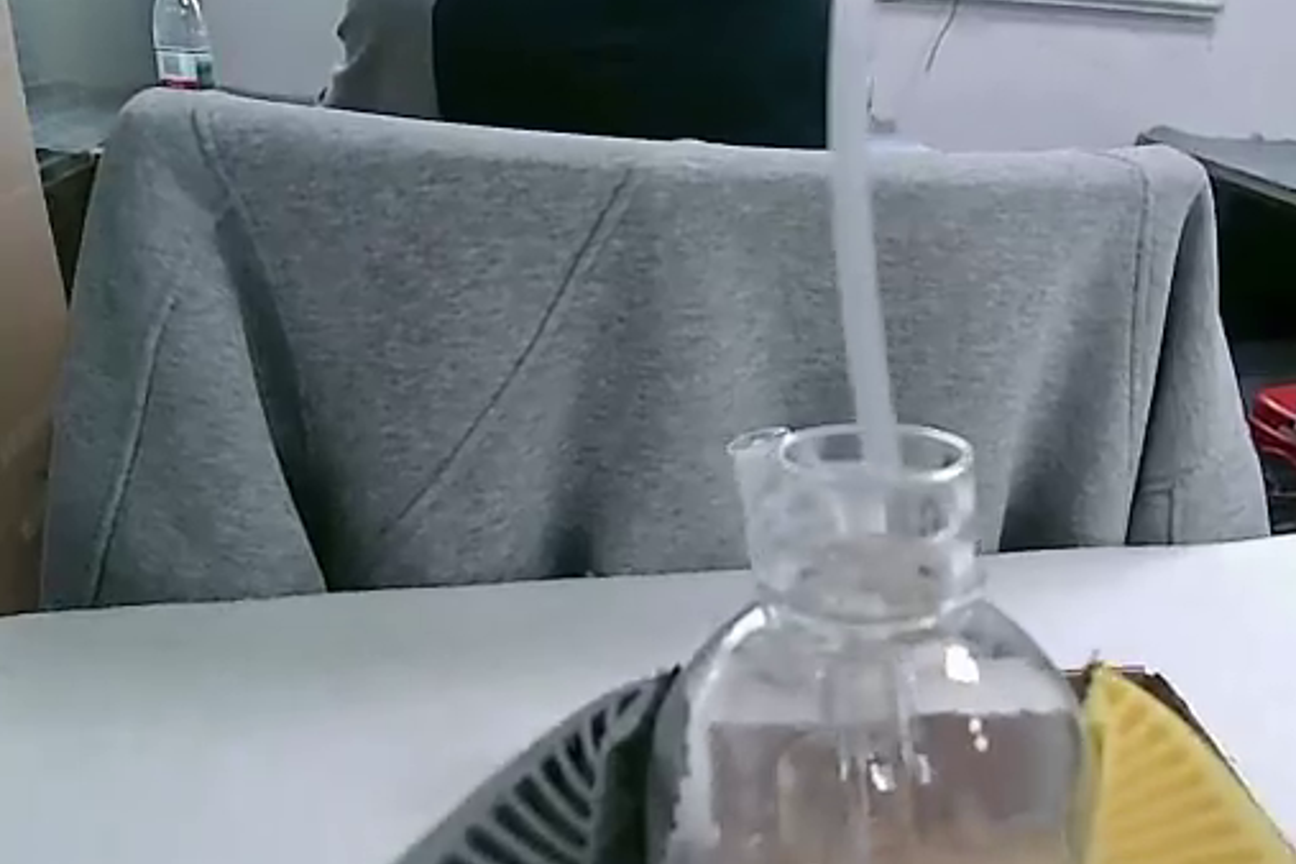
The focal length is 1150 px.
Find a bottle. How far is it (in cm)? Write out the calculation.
Location: (870, 819)
Endpoints: (655, 747), (1085, 747)
Size in the image = 1085 - 655 = 430 px
Real size: about 4.0 cm
Depth = focal length * real size / size in the image = 1150 * 4.0 / 430 = 10.7 cm
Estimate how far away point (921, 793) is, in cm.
10.0
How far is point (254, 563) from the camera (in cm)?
50.2
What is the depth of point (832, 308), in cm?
49.7
